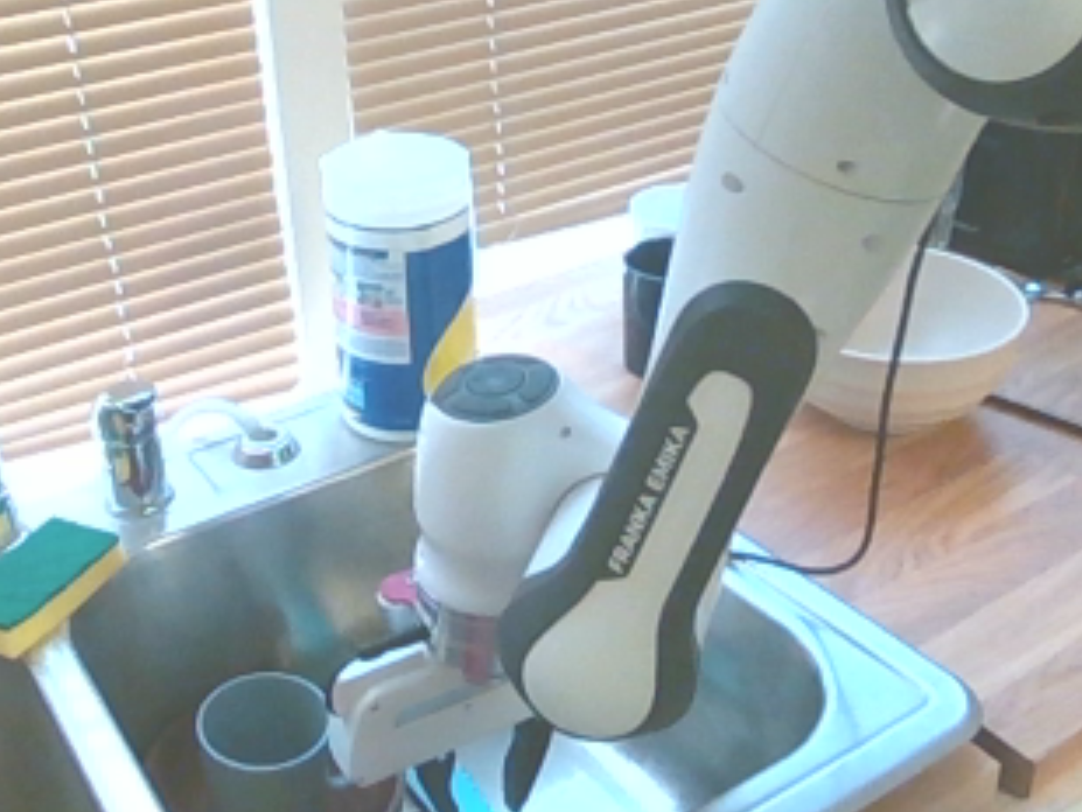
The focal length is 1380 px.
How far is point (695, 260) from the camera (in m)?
0.560
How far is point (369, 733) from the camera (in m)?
0.790
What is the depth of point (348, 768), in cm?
80.0
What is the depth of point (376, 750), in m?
0.801
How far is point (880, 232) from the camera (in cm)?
56.0
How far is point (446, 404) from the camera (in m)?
0.733
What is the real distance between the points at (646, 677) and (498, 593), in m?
0.093
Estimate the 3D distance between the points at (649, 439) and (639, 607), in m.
0.134
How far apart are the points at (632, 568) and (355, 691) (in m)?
0.260
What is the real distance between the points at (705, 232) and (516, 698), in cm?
23.7
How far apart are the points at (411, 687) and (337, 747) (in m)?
0.062
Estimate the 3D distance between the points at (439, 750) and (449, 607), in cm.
20.8
